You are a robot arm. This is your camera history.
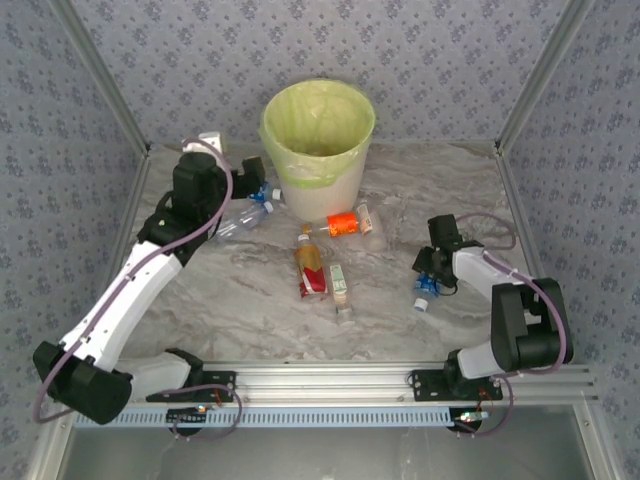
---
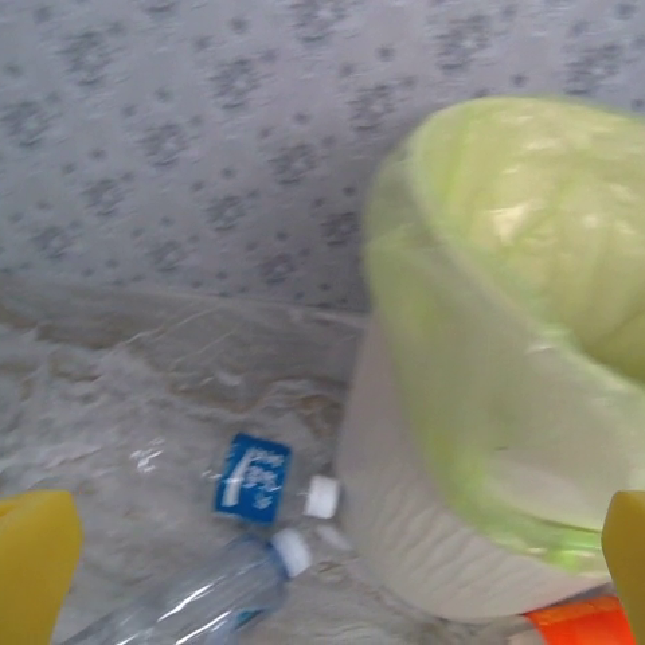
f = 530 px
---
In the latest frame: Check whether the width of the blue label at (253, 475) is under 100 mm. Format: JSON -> {"value": true}
